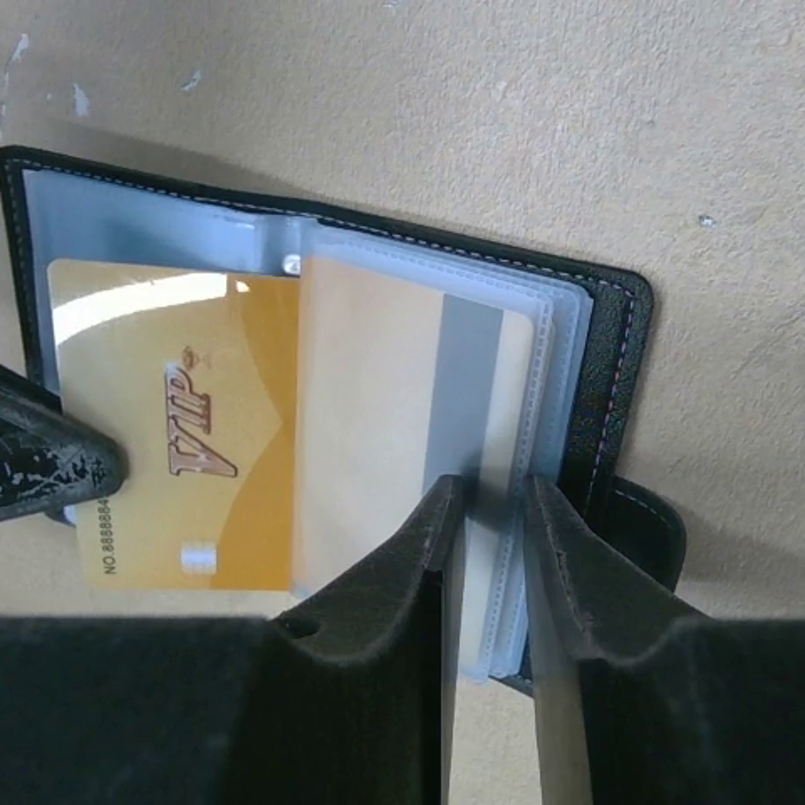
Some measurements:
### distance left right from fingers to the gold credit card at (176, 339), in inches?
2.7 inches left.

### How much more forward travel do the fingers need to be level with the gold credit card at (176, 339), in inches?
1.1 inches.

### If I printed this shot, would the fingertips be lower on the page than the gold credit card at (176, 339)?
Yes.

